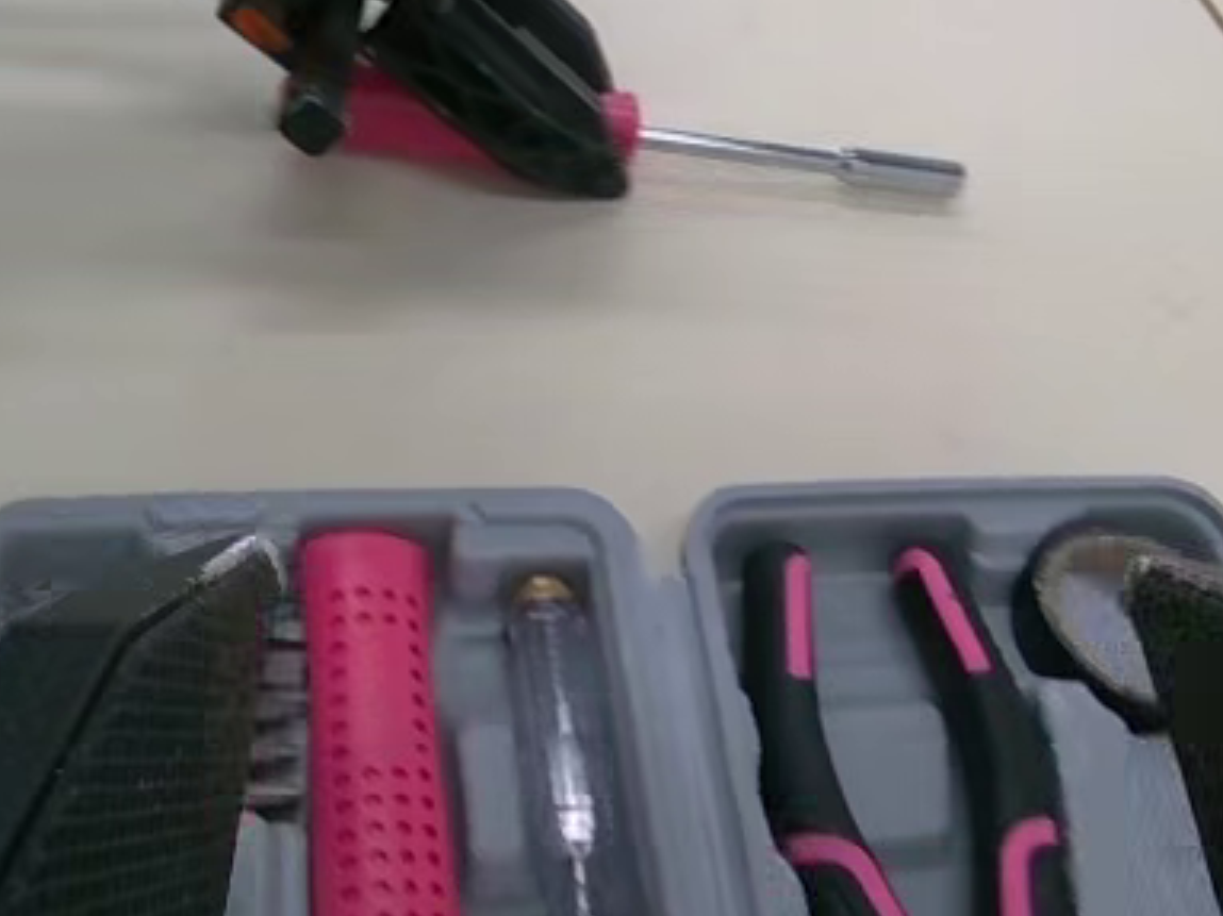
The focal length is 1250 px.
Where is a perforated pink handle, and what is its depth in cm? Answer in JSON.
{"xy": [381, 863], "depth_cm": 18.9}
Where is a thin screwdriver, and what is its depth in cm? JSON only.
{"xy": [391, 122], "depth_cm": 30.0}
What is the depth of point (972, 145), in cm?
34.2
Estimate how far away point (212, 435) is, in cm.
24.7
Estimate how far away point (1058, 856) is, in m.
0.208
